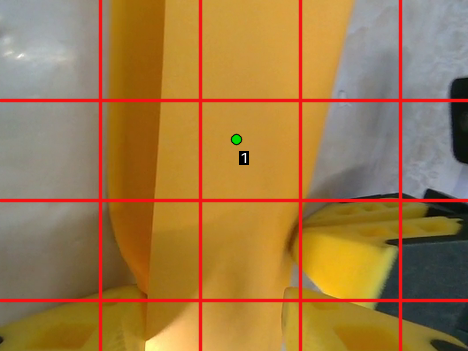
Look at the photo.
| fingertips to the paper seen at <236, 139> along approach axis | 2.5cm |
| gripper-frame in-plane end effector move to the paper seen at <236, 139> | 0.6cm right / 3.8cm up |
